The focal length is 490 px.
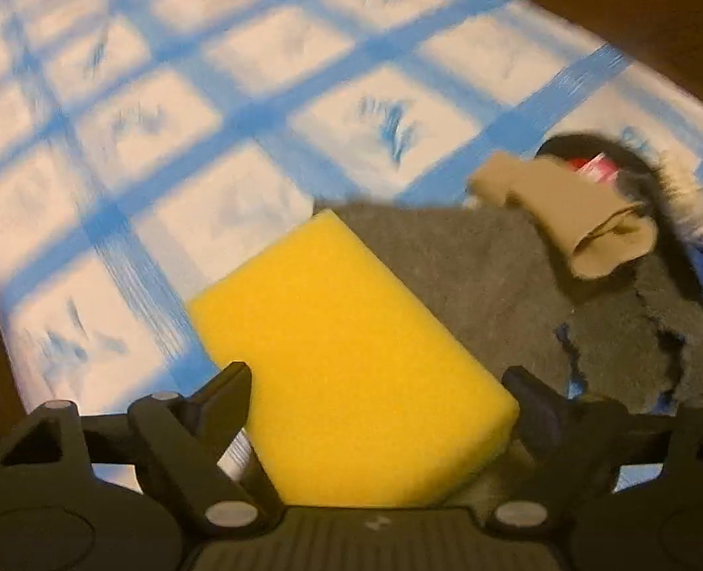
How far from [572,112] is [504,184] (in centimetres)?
10.4

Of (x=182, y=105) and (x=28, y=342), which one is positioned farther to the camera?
(x=182, y=105)

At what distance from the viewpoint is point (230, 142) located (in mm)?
284

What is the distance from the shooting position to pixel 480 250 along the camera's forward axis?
8.91 inches

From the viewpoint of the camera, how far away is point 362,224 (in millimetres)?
240

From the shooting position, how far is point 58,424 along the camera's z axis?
80 mm

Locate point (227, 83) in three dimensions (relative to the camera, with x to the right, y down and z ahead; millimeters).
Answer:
(-86, -136, 310)

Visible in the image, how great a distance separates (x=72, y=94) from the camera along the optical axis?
317mm

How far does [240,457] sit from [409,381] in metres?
0.104

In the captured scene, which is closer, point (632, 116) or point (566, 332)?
point (566, 332)

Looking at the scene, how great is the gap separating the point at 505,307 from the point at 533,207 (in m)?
0.049

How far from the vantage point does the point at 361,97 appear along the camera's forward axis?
0.298m

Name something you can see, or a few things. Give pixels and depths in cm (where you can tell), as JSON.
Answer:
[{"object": "grey towel", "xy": [472, 268], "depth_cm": 22.4}, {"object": "yellow sponge", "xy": [338, 361]}, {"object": "rolled beige cloth", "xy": [584, 222], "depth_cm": 19.9}]

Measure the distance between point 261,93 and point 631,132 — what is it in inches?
9.79

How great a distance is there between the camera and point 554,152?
259 mm

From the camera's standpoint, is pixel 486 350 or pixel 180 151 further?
pixel 180 151

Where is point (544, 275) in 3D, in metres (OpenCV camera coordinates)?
(0.089, -0.004, 0.217)

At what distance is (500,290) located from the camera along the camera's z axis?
0.719 feet
